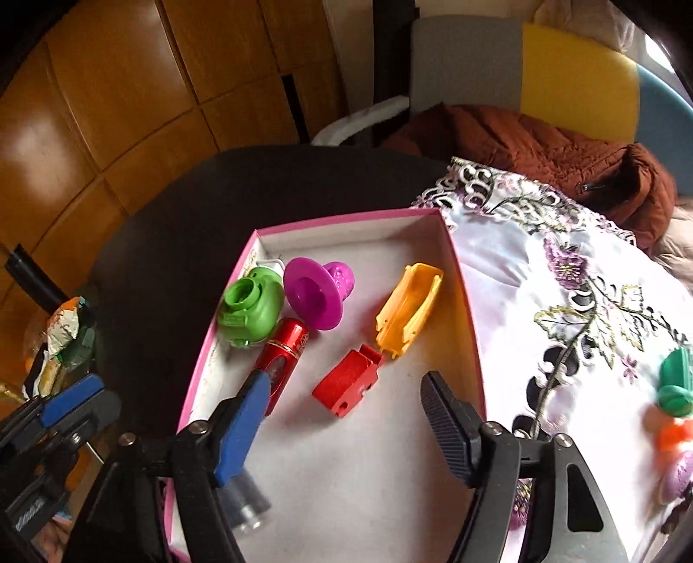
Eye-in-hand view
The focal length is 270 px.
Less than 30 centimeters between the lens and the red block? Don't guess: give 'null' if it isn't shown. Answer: Yes
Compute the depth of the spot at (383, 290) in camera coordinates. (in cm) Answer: ~21.2 centimeters
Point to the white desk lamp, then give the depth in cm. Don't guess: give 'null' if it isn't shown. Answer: null
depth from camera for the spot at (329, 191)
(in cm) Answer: ~33.2 centimeters
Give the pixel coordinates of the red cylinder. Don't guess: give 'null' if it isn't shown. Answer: (284, 351)
